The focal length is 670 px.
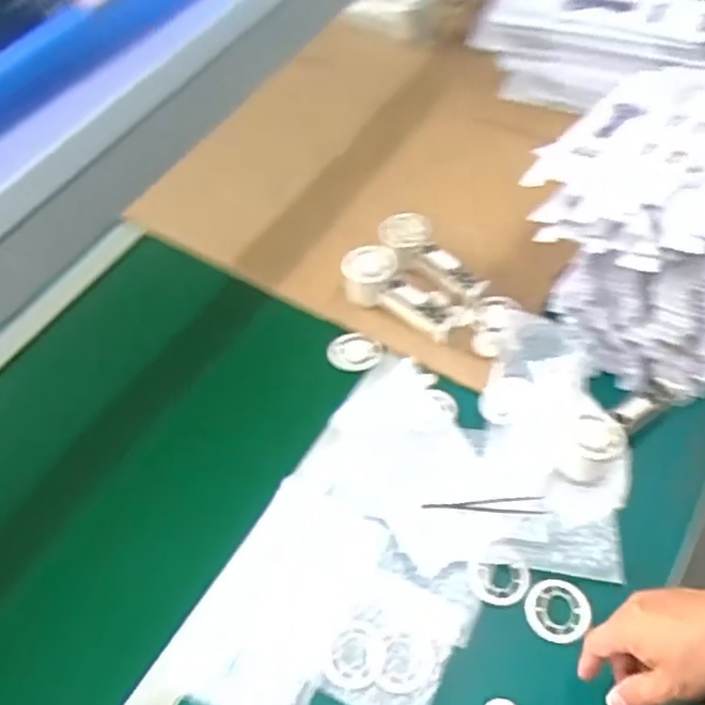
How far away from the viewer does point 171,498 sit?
929 mm

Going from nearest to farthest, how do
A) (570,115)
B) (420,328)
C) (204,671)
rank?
(204,671), (420,328), (570,115)

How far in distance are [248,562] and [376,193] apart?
2.099 feet

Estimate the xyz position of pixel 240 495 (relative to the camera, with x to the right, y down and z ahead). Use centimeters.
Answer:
(-15.9, 20.4, 95.3)

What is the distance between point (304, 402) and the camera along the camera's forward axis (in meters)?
0.929

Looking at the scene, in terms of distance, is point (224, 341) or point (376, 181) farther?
point (376, 181)

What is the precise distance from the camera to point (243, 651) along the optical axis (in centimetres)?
63.3

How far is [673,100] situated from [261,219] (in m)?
0.589

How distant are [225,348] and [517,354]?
14.73 inches

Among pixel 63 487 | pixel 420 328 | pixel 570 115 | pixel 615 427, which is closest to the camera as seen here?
pixel 615 427

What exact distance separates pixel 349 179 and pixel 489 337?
40.2cm

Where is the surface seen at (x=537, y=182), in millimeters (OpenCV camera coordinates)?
(202, -185, 725)

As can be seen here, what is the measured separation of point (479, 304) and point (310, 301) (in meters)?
0.365

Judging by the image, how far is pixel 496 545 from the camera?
2.202 ft

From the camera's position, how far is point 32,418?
0.870 m

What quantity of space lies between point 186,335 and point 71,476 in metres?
0.247

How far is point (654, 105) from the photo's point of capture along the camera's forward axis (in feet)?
2.487

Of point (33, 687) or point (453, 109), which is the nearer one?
point (33, 687)

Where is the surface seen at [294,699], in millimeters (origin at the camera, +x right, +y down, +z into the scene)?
(-53, 318, 612)

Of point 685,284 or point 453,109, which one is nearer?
point 685,284

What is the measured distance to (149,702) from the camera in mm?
613

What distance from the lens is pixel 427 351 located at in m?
0.801

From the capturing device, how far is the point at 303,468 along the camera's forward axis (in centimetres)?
71.3
